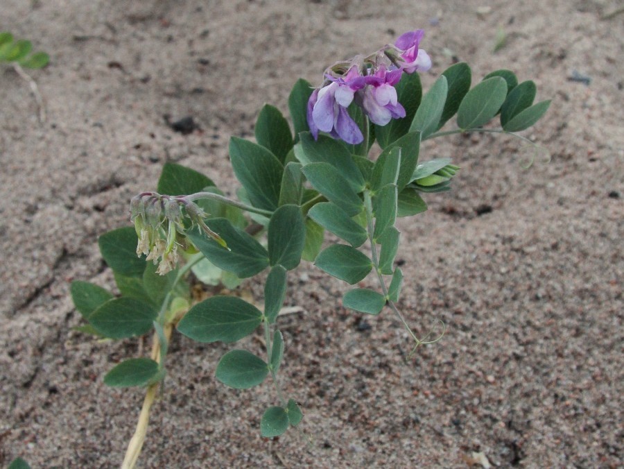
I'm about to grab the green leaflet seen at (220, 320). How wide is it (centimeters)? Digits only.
1.9

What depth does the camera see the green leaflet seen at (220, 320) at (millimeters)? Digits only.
460

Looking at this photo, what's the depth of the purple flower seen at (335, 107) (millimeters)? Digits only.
436

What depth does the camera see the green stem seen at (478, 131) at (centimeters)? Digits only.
47.7

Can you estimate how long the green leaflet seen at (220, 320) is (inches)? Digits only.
1.4

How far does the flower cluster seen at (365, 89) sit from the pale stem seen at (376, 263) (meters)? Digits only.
0.070

